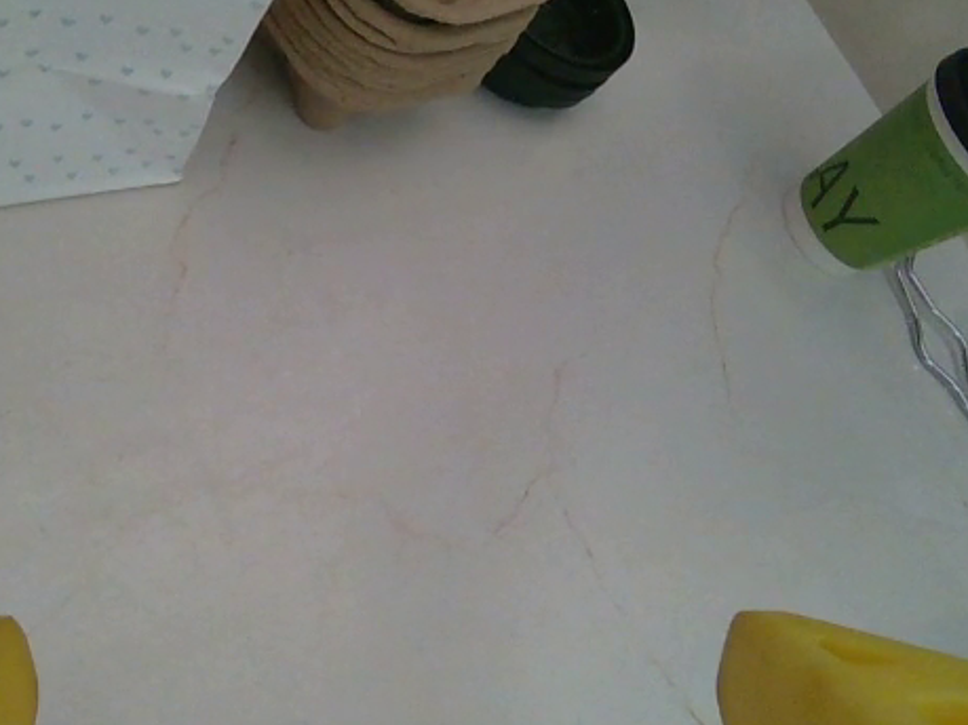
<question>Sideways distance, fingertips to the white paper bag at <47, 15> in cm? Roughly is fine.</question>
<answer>8 to the left</answer>
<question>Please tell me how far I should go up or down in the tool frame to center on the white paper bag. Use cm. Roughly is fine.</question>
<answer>6 up</answer>
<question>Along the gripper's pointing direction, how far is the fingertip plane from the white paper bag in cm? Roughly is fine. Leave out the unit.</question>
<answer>15</answer>
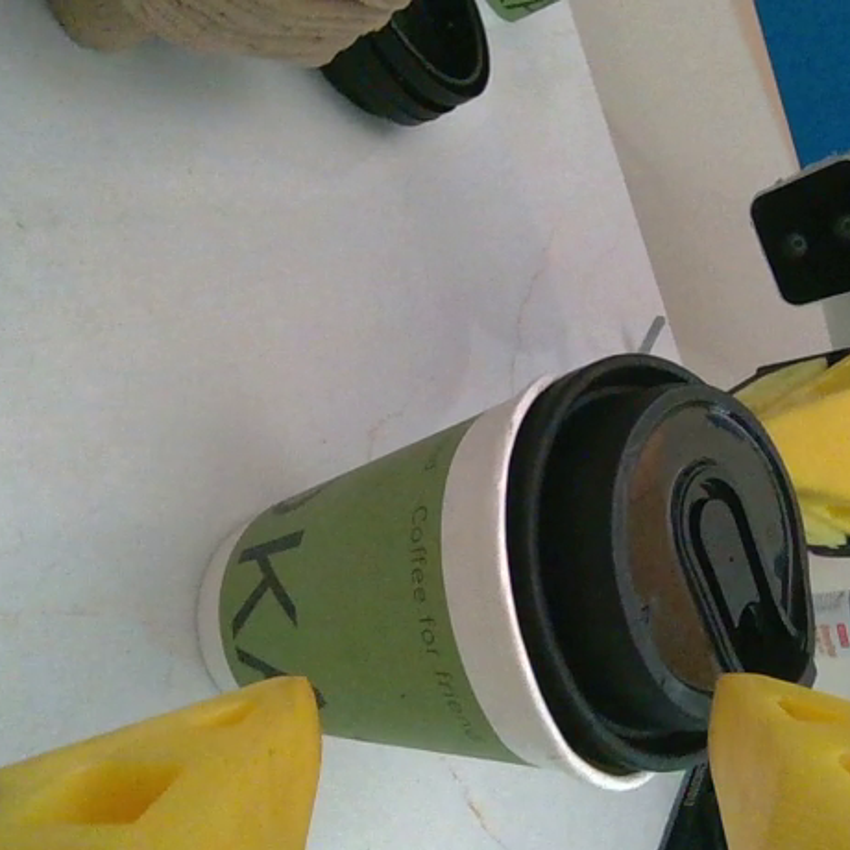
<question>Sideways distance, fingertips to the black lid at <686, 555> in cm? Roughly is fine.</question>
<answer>3 to the right</answer>
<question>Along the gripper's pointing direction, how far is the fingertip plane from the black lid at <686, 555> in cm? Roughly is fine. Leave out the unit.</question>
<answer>4</answer>
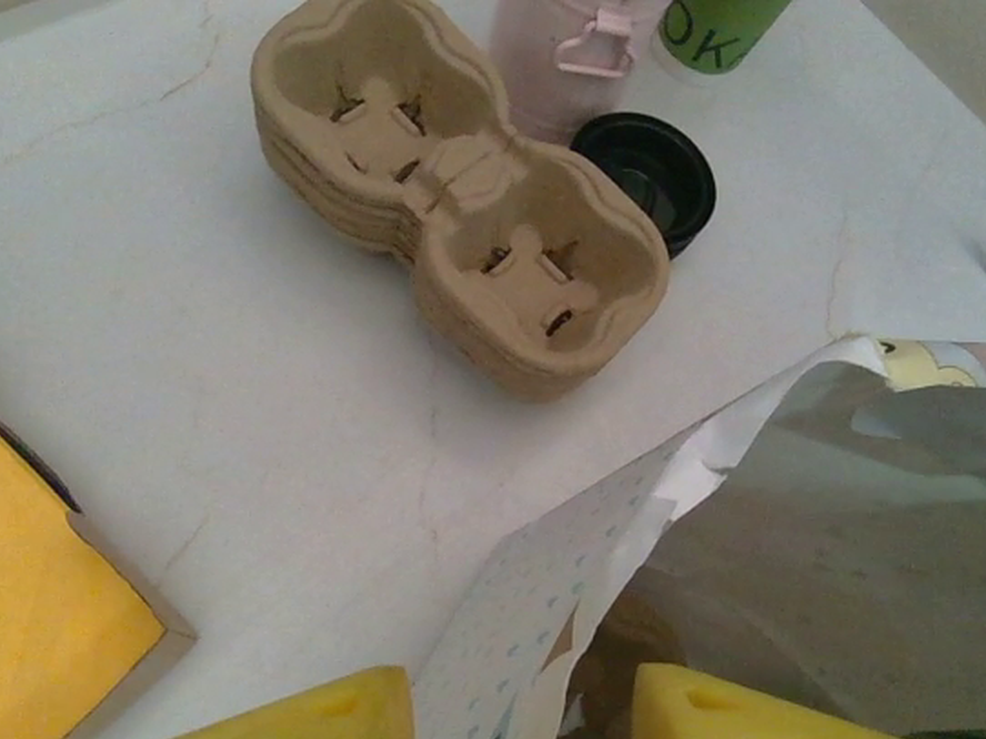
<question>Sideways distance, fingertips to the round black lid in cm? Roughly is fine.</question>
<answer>8 to the right</answer>
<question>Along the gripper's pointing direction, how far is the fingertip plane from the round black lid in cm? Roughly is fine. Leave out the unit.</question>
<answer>39</answer>
